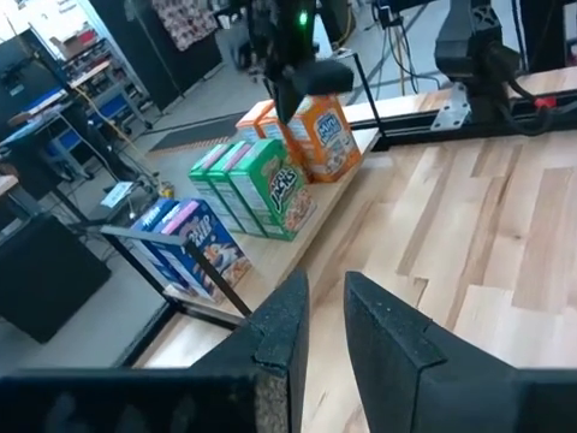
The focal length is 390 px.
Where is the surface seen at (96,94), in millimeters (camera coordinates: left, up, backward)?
(2219, 1413, -4505)

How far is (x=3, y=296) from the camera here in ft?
7.130

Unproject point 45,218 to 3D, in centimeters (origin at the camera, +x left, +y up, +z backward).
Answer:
(148.0, -1.1, -235.8)

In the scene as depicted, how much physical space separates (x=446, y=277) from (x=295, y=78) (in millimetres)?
274

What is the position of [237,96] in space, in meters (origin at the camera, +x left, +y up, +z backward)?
(0.598, 1.400, -4.574)

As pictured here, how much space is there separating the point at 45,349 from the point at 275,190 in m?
2.488

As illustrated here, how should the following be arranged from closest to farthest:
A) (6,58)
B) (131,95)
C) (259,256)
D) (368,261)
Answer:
(368,261), (259,256), (6,58), (131,95)

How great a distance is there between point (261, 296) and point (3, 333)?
122.32 inches

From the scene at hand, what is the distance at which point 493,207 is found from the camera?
1.576ft

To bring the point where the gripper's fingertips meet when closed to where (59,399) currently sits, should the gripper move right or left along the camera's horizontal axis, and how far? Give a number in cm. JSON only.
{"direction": "left", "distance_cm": 3.2}

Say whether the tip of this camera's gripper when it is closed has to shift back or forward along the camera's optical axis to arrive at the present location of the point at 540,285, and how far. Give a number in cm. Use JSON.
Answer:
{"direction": "forward", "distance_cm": 26.6}

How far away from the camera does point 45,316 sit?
2336mm

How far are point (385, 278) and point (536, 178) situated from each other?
0.750ft

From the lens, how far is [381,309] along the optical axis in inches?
3.13

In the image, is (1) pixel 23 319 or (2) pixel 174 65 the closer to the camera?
(1) pixel 23 319

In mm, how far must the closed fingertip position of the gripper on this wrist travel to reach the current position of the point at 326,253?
451

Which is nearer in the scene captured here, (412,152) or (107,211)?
(412,152)

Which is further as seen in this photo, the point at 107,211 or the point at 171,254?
the point at 107,211

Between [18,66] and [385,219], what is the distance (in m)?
3.345

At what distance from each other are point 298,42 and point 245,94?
4.237 meters

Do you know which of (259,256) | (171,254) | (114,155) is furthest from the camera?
(114,155)

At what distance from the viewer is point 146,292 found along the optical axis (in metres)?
2.316

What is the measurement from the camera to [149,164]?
4160 mm

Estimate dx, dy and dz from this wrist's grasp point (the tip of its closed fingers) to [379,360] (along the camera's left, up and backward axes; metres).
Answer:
(-0.007, -0.008, 0.035)

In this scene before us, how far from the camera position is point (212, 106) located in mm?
4751

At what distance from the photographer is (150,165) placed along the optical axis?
13.459 ft

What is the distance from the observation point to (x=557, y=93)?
560 mm
